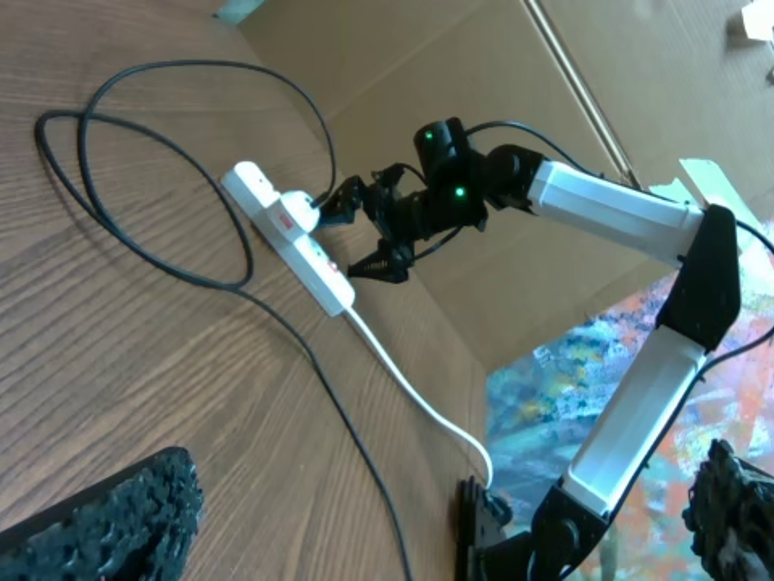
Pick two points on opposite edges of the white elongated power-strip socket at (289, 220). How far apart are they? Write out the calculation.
True span ≈ 20.2 cm
Opposite edges: (242, 162), (353, 299)
Span in the image = √((353 − 242)² + (299 − 162)²) = 176 px
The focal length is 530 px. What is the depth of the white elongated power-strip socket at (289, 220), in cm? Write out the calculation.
Depth = focal length × true span ÷ span in the image = 530 × 20.2 ÷ 176 = 60.8 cm
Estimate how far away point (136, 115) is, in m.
0.51
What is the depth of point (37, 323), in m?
0.31
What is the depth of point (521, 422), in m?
1.17
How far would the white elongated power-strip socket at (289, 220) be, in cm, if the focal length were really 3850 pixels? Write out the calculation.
Depth = focal length × true span ÷ span in the image = 3850 × 20.2 ÷ 176 = 441.9 cm
